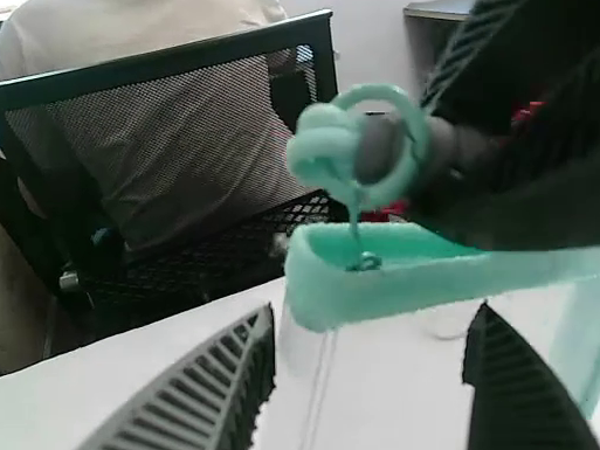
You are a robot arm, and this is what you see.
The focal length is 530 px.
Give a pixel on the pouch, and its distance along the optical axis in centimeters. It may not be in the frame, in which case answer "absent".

(422,270), 13 centimetres

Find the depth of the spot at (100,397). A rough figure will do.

46 centimetres

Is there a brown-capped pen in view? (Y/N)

N

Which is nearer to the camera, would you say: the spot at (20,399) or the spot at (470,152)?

the spot at (470,152)

